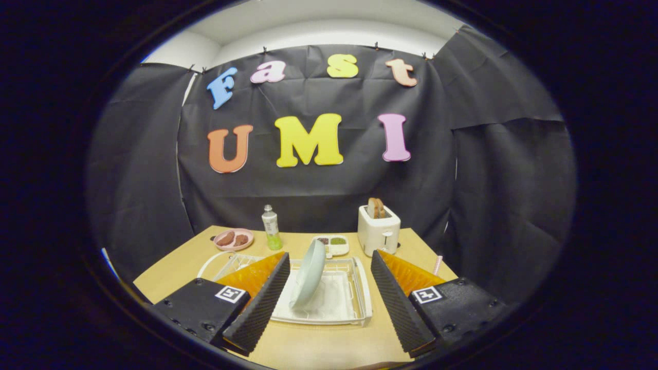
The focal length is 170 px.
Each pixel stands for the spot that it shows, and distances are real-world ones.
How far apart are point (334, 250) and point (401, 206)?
1.682 ft

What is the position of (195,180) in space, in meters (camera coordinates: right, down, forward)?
(-0.878, -0.063, 0.767)

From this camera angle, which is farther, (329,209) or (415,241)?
(329,209)

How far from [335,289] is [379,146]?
2.523 feet

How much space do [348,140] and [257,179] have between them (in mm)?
535

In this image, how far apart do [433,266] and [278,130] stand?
98.0cm

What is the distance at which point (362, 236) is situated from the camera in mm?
642

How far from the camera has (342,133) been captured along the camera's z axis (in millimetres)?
812

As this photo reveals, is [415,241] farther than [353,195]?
No

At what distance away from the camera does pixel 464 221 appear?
709 millimetres

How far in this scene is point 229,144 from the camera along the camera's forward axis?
76.6cm

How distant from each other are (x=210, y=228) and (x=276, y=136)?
714 mm

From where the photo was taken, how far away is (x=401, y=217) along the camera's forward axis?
90.7 cm

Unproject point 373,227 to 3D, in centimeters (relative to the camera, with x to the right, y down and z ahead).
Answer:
(13.6, 14.8, 53.7)

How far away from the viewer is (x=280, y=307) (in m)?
0.29

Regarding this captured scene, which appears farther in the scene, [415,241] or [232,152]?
[232,152]

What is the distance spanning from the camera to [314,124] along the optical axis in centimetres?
79.2

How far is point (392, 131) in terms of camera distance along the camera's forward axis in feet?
2.67

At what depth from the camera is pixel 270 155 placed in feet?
2.64

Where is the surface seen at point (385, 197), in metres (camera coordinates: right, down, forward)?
(0.286, 0.052, 0.884)

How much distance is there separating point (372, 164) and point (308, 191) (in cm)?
37.2
